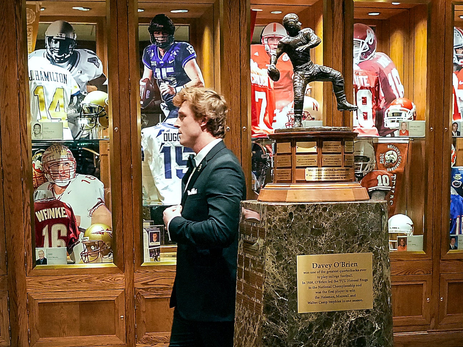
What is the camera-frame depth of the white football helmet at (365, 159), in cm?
563.3
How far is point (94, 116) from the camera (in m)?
5.133
